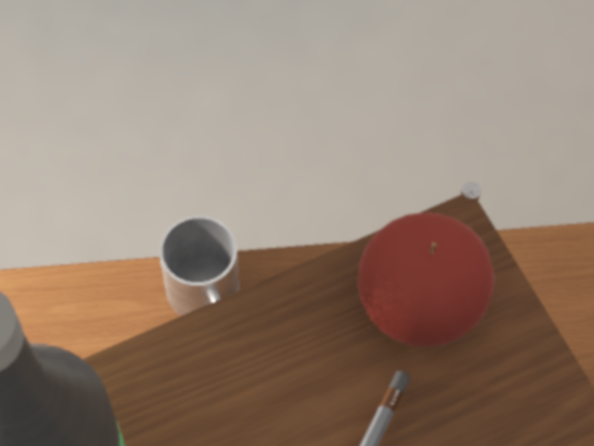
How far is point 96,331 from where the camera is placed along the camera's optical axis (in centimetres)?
131.8

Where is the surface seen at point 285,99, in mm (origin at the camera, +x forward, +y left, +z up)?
(2310, 20, 212)

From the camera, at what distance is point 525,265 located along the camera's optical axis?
4.456 ft

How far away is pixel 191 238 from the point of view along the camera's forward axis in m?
1.312

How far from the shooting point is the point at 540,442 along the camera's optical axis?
30.95 inches

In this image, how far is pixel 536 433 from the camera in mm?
789

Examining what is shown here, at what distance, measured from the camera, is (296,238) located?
7.180 feet

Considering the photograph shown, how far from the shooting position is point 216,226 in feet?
4.207

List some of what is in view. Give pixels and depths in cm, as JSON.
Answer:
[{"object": "bottle", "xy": [39, 445], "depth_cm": 55.6}, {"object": "mug", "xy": [198, 262], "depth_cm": 135.0}]

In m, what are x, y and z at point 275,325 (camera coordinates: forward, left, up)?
(0.817, 0.013, -0.063)

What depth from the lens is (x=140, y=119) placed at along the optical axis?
7.509 feet
